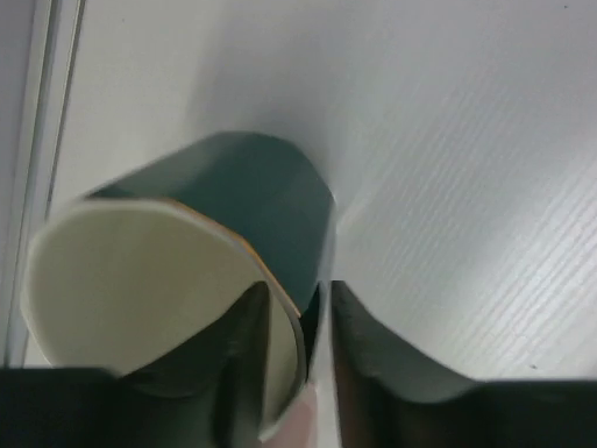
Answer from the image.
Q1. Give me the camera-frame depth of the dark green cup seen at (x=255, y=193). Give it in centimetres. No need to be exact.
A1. 14 cm

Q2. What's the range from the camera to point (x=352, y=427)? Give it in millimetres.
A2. 81 mm

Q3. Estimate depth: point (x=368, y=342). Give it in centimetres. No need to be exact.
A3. 9 cm

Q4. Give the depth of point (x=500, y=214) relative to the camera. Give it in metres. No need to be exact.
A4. 0.20 m

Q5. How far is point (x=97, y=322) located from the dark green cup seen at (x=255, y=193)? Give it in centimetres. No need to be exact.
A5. 7 cm

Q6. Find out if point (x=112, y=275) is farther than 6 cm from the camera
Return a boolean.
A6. true

